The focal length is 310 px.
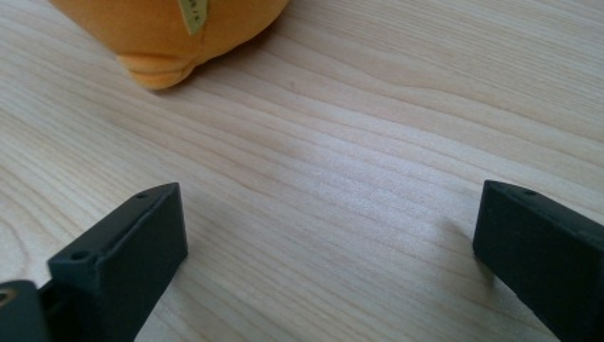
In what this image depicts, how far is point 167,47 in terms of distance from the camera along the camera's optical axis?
0.105 metres

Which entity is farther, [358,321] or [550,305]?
[358,321]

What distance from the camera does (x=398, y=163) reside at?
0.114 meters

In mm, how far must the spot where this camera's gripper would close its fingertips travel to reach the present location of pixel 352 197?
10

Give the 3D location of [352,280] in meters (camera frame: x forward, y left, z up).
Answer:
(0.096, -0.016, -0.034)

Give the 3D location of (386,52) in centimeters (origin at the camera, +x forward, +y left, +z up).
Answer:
(13.9, -3.9, 5.4)

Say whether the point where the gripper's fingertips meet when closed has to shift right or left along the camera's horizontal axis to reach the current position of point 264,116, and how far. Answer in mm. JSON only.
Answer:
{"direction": "left", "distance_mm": 24}

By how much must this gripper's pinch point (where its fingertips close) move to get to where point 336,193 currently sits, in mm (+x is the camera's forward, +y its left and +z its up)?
(-4, -4, -1)

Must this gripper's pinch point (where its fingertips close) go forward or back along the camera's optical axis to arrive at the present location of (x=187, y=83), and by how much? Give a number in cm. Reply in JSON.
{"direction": "forward", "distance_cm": 1.9}

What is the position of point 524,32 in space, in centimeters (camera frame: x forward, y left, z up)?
(14.6, -10.6, 6.6)

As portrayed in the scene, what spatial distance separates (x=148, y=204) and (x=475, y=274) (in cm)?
9.6

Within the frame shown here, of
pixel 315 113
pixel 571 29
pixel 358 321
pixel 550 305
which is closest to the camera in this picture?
pixel 550 305

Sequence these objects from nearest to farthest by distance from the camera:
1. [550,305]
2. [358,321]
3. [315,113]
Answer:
1. [550,305]
2. [358,321]
3. [315,113]

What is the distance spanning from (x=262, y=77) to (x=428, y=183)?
79 mm

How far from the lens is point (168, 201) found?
0.245ft

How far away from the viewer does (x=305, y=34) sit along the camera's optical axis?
0.144 m

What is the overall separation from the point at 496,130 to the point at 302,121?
0.076 m

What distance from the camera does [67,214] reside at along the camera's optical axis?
105 millimetres

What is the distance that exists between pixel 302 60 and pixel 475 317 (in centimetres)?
11.5

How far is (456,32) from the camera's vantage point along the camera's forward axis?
146 millimetres

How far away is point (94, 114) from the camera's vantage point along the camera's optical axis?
0.406 feet

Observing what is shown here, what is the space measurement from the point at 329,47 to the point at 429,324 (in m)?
0.115

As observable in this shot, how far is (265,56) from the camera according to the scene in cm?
13.8

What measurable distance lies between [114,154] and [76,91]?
39mm

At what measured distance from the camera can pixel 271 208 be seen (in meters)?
0.106
